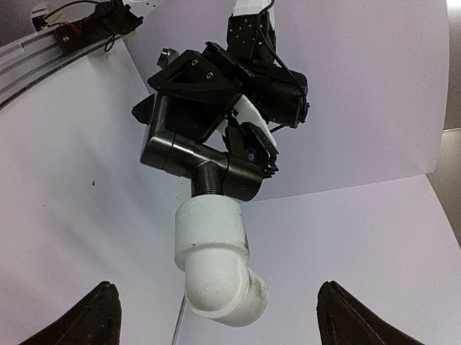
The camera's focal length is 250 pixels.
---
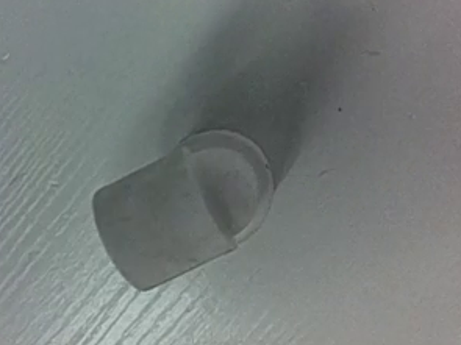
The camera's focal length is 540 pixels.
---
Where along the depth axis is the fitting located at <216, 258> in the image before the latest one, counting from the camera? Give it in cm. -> about 10.1 centimetres
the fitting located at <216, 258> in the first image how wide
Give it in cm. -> about 3.1 centimetres
